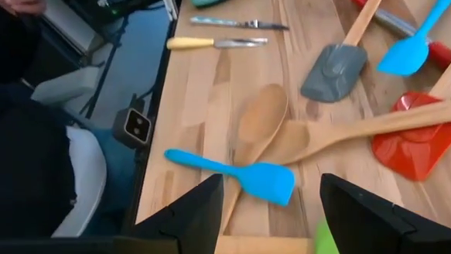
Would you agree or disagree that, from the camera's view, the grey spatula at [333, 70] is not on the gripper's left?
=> agree
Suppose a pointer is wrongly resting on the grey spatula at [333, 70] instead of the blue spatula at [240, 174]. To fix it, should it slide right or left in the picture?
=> left
